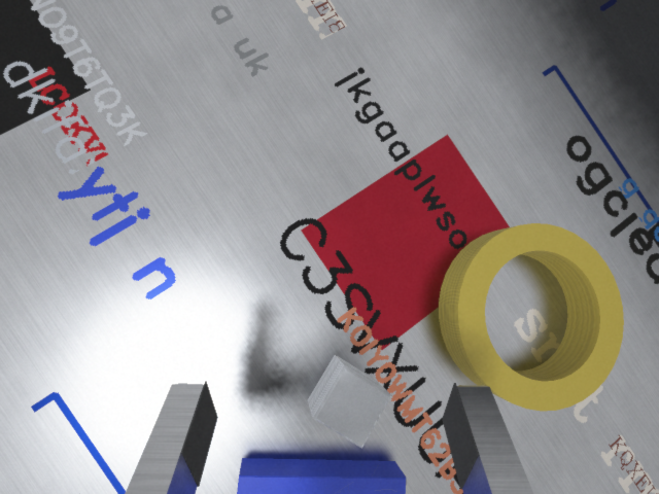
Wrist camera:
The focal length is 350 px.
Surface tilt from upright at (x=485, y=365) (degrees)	90 deg
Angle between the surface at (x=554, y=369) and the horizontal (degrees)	90 deg
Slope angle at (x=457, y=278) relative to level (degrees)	90 deg
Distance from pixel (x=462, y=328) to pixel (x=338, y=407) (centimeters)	8.2 cm
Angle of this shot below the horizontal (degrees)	79 deg
